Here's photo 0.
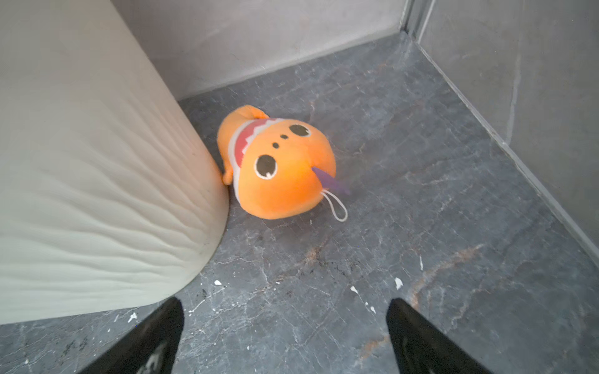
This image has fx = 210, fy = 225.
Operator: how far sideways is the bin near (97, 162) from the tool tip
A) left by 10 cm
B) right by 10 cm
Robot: A) left by 10 cm
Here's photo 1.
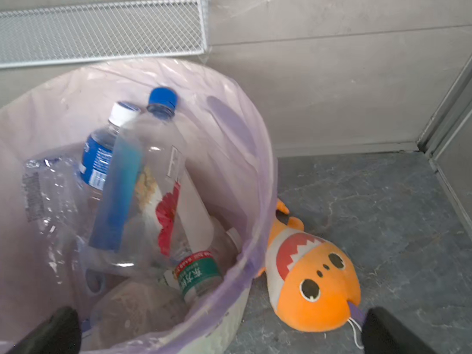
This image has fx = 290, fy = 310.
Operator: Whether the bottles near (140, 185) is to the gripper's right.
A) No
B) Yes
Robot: A) No
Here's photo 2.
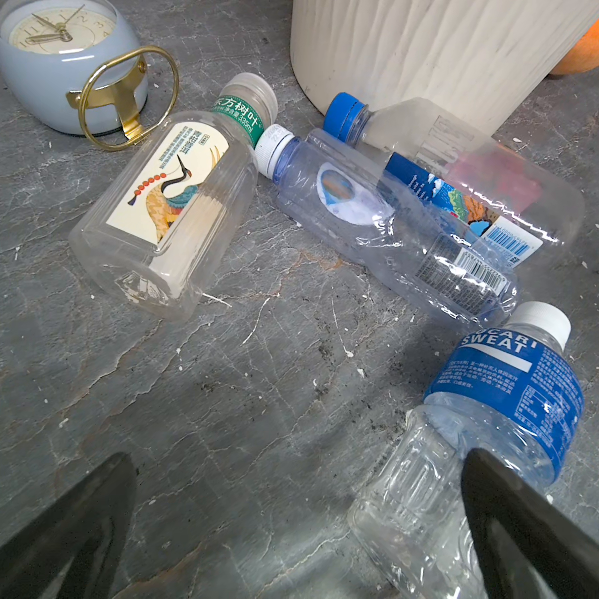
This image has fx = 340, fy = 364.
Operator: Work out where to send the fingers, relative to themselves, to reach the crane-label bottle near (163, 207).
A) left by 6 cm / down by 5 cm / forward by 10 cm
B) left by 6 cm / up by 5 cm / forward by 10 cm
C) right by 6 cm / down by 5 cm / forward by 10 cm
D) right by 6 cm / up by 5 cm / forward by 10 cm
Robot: B) left by 6 cm / up by 5 cm / forward by 10 cm
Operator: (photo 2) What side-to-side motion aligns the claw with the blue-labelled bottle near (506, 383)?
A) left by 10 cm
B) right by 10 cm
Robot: B) right by 10 cm
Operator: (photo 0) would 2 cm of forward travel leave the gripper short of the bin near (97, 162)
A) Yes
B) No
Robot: A) Yes
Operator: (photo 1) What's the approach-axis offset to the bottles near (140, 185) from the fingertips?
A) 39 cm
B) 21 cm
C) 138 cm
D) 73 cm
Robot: B) 21 cm
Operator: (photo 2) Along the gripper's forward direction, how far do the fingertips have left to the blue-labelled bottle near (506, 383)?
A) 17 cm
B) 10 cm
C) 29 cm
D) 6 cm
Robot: D) 6 cm
